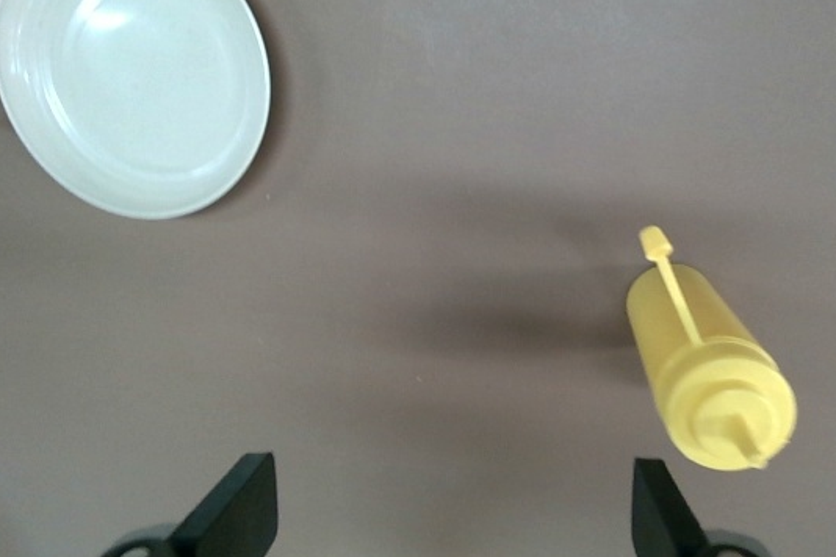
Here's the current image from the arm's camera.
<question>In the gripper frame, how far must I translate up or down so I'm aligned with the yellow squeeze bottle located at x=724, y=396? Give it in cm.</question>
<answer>down by 2.2 cm</answer>
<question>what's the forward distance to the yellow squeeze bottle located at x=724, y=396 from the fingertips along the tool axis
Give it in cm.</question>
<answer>11.3 cm</answer>
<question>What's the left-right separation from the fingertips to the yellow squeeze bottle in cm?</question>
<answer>right by 11.6 cm</answer>
